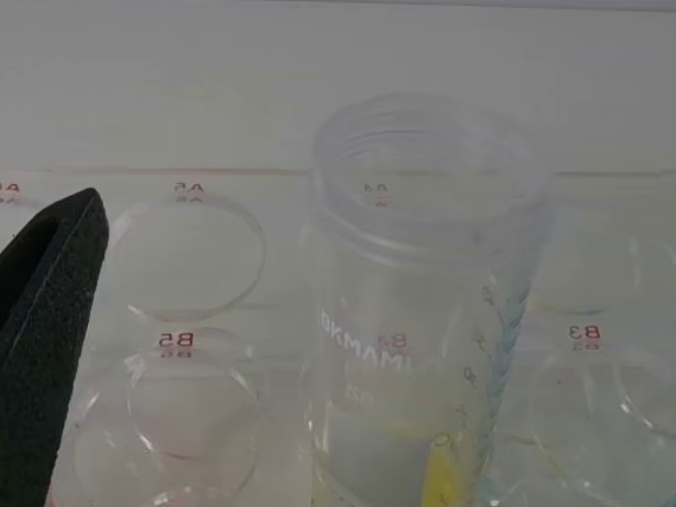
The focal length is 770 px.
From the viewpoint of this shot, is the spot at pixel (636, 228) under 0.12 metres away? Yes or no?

no

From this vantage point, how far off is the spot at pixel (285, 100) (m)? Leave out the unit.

0.332

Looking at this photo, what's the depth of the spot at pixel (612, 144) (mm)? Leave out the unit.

319

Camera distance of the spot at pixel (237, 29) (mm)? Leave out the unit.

365

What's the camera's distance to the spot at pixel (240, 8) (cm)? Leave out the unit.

37.5

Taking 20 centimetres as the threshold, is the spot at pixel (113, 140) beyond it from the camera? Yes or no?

yes

